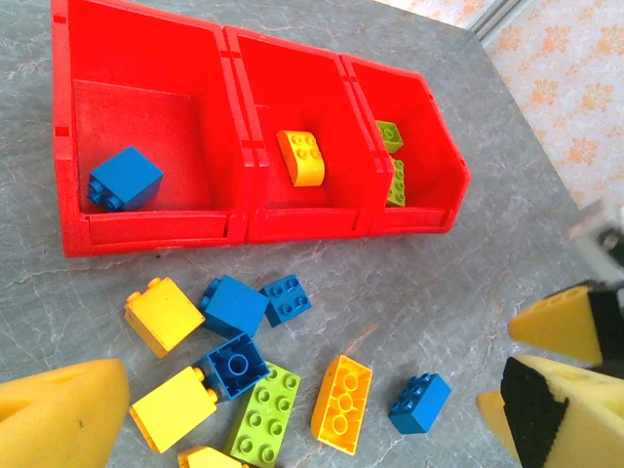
- Were the two exactly the same model, which would appear bigger in this gripper's view, the yellow lego at pixel (163, 317) or the yellow brick at pixel (297, 145)?
= the yellow lego
- Which way should the wrist shift in the image, right or left, to go from hovering above the yellow brick at pixel (297, 145) to hovering above the yellow lego at pixel (163, 317)?
= left
- Seen from the camera, does reaching the yellow brick at pixel (297, 145) from its left put the hand between the yellow lego at pixel (163, 317) and the yellow brick at pixel (297, 145)?
= yes
- If pixel size alone were used to judge real size, would that method underestimate or overestimate the yellow lego at pixel (163, 317) relative to the yellow brick at pixel (297, 145)?
= overestimate
